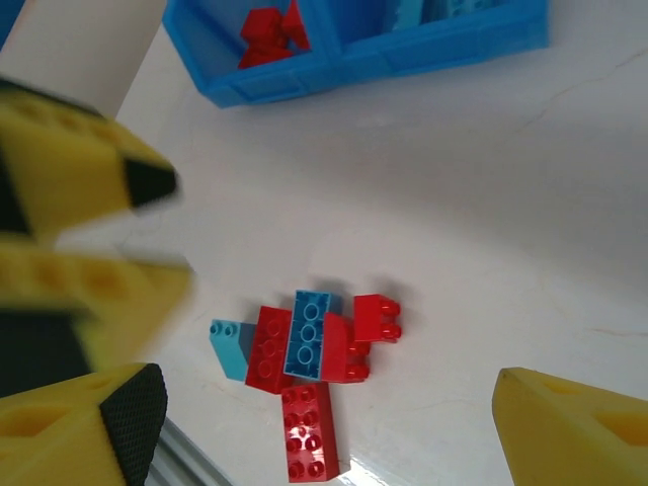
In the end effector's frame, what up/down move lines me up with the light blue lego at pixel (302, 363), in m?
Down by 0.139 m
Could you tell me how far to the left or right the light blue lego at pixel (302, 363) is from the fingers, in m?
Left by 0.018 m
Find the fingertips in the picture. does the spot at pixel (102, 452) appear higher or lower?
Lower
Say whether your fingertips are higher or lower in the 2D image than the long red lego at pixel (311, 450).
Higher
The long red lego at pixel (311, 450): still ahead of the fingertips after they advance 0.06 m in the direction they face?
Yes
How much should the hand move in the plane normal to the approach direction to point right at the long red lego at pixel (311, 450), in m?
Left by 0.010 m / down by 0.178 m
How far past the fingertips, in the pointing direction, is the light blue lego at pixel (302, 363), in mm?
~152 mm
